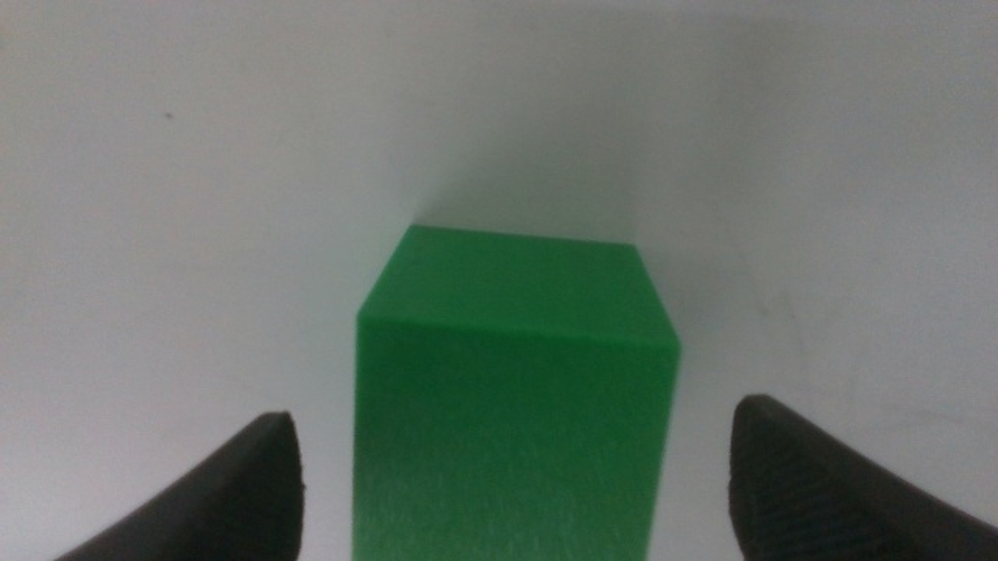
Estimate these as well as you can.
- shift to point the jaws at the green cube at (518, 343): 2 mm left, then 22 mm up.
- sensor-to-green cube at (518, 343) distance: 107 mm.
